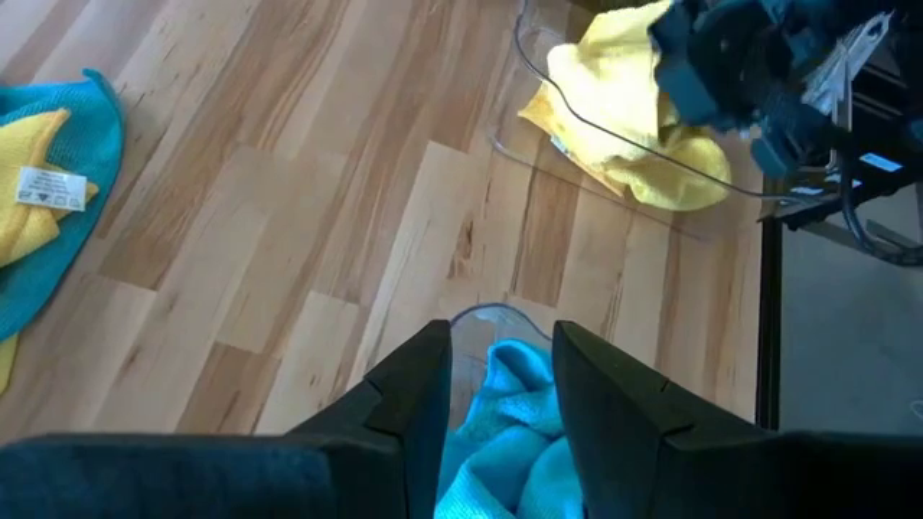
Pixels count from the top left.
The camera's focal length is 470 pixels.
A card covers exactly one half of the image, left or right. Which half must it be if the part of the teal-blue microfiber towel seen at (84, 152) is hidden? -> Left
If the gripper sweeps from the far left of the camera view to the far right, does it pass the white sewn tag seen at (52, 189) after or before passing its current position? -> Before
